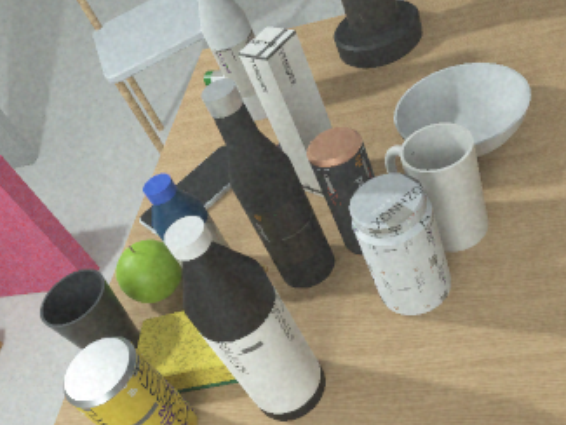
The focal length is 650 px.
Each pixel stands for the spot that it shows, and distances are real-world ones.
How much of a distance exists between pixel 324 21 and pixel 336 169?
52.6 cm

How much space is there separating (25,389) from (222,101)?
1.655 m

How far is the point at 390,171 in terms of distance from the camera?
65.5cm

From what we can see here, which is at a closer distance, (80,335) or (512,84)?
(80,335)

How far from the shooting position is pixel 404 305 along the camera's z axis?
582 mm

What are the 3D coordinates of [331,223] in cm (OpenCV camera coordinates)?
(5.5, 1.3, 72.0)

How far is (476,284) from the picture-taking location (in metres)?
0.596

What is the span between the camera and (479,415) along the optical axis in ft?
1.665

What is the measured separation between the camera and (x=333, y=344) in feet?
1.991

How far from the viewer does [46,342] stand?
2008mm

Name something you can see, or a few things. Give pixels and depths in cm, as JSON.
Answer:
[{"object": "box", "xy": [288, 96], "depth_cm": 66.3}, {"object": "bottle", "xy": [270, 192], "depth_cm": 57.8}, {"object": "can", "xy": [340, 175], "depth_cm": 58.9}]

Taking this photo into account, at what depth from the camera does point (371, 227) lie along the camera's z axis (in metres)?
0.520

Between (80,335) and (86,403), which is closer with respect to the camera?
(86,403)

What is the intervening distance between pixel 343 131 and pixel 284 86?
0.297 ft

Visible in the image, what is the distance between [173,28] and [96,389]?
1.786 m

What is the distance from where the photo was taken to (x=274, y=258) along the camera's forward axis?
649 millimetres

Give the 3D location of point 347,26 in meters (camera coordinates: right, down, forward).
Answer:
(0.092, -0.262, 0.934)
